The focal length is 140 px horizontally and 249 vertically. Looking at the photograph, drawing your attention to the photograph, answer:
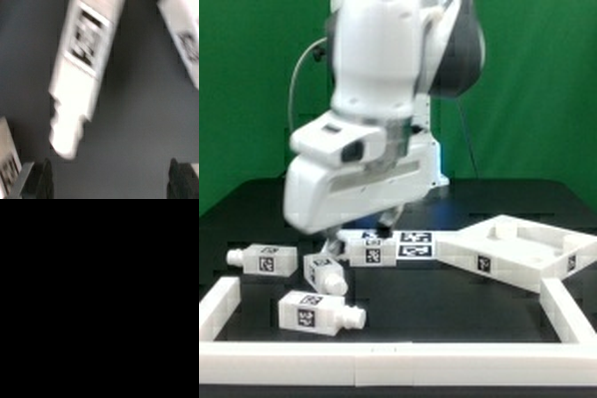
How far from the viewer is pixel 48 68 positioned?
0.14 m

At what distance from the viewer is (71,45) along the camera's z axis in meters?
0.10

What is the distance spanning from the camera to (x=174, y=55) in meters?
0.13

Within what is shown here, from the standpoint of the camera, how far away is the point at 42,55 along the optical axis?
13.4cm

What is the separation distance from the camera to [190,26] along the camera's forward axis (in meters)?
0.10

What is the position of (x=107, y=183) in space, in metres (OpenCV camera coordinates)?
(0.007, 0.050, 0.147)

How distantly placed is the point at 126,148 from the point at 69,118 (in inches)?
2.43

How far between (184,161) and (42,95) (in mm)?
148

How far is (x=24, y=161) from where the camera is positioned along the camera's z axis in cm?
14.5

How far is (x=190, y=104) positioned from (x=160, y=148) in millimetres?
38

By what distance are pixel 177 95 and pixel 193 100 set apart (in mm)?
16

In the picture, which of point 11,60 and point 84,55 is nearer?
point 84,55

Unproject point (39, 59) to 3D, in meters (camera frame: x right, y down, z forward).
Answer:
(-0.059, -0.020, 0.134)

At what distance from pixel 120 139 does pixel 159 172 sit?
4.5 centimetres

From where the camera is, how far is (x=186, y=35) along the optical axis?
110 mm

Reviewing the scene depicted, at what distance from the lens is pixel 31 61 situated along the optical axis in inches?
5.30

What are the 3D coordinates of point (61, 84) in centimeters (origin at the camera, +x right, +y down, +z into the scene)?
(-3.0, -0.6, 10.8)

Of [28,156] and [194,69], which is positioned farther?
[28,156]

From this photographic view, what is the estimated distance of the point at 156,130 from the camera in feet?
0.46

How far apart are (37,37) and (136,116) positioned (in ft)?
0.34

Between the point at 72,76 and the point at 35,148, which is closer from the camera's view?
the point at 72,76
